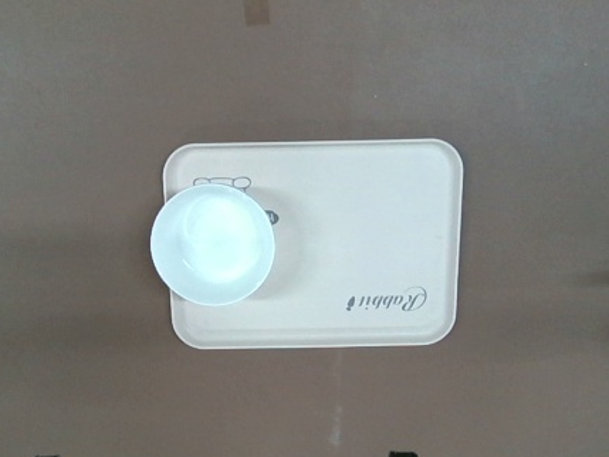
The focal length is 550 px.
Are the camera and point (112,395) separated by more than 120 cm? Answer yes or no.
no
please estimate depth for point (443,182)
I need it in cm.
I'd say 58 cm.
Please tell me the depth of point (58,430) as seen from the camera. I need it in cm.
Close to 60 cm.
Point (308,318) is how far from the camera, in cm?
Around 60 cm.
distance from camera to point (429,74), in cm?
Somewhere near 57 cm.
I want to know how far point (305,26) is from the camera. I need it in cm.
Somewhere near 55 cm.
